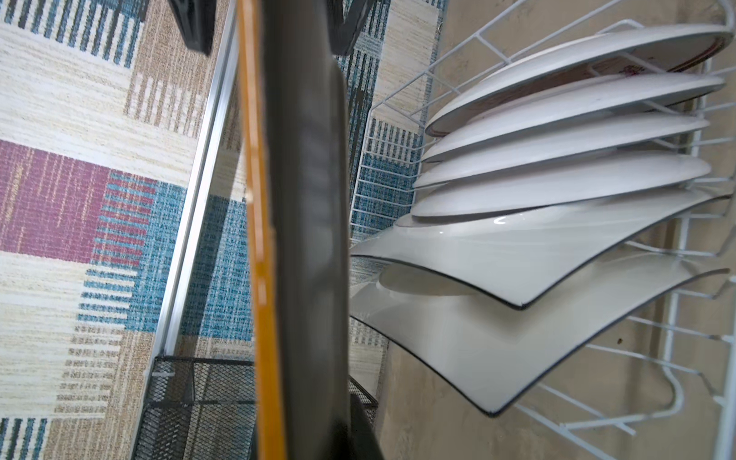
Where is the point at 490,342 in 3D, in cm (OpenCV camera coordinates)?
(6.0, 5.4, 16.5)

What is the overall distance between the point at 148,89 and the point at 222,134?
13.2 centimetres

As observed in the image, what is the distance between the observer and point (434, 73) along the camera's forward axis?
63.7 centimetres

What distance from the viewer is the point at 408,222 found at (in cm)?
28.0

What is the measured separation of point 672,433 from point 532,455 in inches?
4.62

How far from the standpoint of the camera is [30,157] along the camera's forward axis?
1.141 ft

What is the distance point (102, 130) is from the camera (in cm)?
39.1

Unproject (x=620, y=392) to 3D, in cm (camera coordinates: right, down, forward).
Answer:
(20.5, 12.6, 28.6)

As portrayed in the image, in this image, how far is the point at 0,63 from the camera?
334mm

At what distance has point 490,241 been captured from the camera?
0.19 metres

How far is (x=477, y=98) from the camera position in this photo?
23.2 cm

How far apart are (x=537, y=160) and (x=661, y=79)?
73 millimetres

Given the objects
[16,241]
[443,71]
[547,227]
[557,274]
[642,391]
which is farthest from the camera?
[443,71]

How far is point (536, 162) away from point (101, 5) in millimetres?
586

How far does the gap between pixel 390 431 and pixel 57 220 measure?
0.59 m

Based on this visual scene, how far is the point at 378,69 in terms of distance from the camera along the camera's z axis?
614mm

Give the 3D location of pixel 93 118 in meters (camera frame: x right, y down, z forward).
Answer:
(-0.395, -0.150, 0.386)

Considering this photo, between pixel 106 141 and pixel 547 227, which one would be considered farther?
pixel 106 141

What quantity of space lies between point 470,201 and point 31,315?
0.55 m

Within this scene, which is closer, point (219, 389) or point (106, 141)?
point (106, 141)

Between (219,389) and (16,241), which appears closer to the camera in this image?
(16,241)

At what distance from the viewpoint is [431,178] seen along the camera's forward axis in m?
0.26

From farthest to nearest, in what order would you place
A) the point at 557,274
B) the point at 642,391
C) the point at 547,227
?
the point at 642,391 → the point at 547,227 → the point at 557,274
